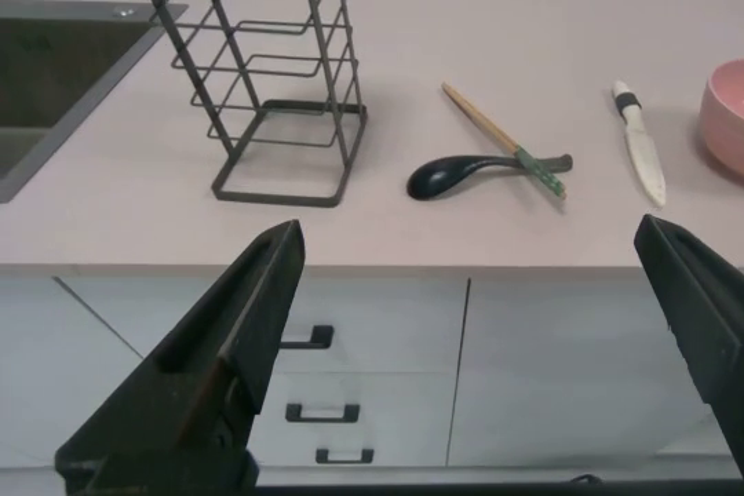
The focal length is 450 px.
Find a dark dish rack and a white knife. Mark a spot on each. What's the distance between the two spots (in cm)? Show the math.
Dark dish rack: pixel (270, 108), depth ≈ 48.8 cm
White knife: pixel (641, 145), depth ≈ 45.7 cm
Difference in the image plane ≈ 39.0 cm
Depth difference = 48.8 - 45.7 = 3.1 cm
Distance = √(difference in the image plane² + depth difference²) = √(39.0² + 3.1²) = 39.1 cm
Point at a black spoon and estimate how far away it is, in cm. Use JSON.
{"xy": [445, 171], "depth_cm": 39.5}
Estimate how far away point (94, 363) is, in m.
0.51
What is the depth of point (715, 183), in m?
0.44
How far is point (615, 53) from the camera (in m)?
0.62
